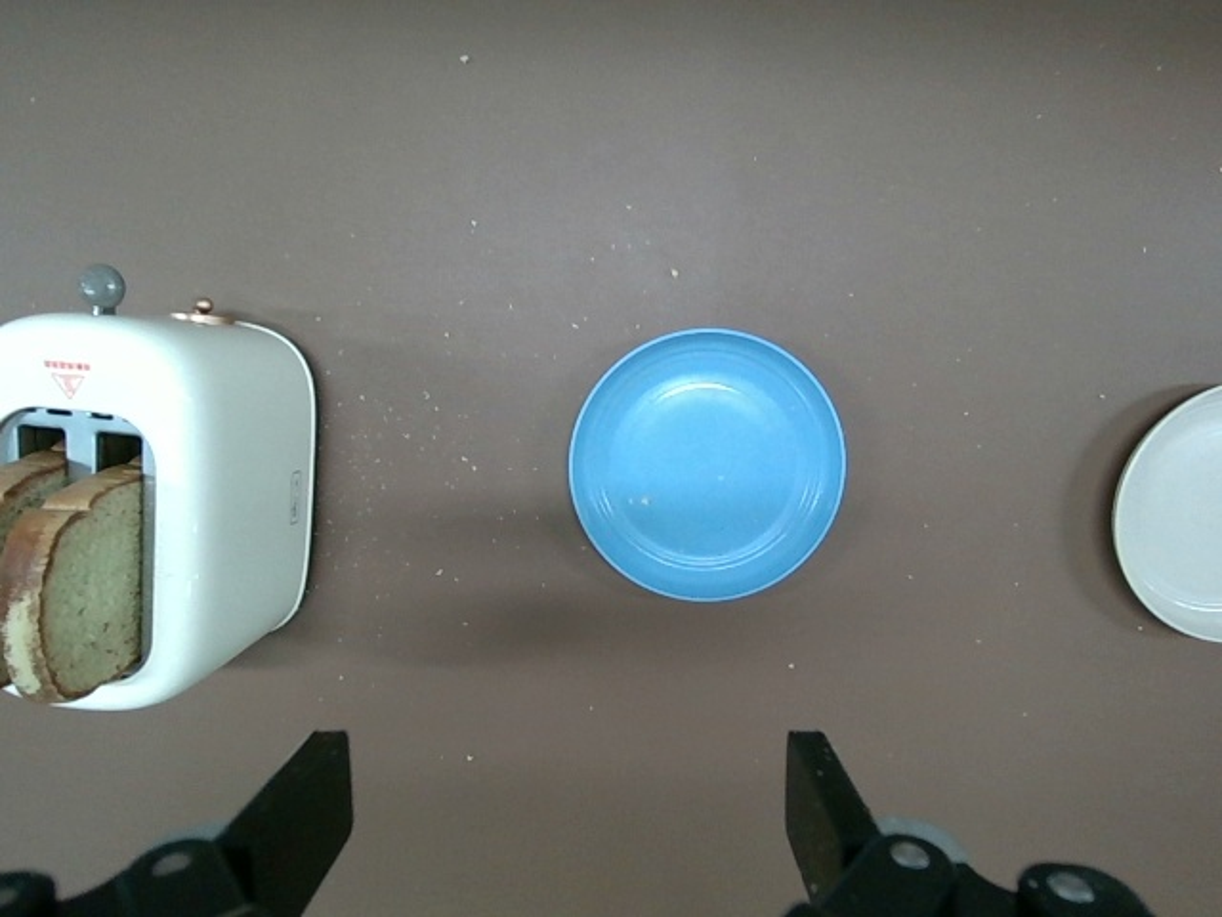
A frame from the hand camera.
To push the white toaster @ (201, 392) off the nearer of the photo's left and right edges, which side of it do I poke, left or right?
right

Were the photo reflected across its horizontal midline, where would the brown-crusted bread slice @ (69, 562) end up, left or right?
left

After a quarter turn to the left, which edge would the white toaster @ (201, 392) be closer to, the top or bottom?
bottom

